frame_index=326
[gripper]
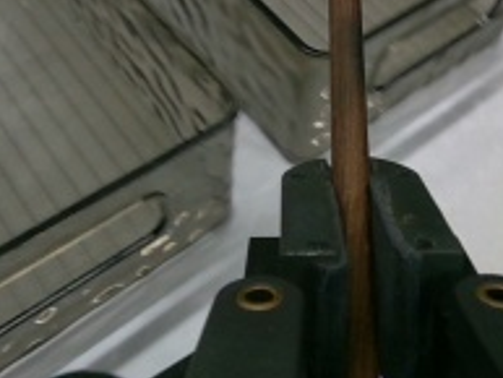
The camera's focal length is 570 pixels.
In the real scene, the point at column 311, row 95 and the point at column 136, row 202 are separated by 3 inches, point to point.
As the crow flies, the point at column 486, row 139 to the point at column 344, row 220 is 8 inches.
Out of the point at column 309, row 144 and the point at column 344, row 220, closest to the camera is the point at column 344, row 220.
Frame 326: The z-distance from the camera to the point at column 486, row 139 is 11 inches.
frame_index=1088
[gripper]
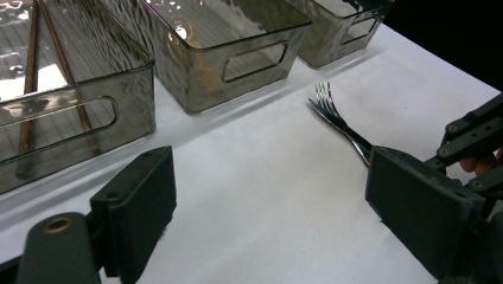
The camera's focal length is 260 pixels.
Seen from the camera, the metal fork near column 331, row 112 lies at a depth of 12 inches.
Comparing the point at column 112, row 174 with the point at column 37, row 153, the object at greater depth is the point at column 112, row 174.
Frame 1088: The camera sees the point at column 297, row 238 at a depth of 8 inches.
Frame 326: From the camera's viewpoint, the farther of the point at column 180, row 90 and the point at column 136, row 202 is the point at column 180, row 90.
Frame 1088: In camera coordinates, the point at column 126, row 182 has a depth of 3 inches.
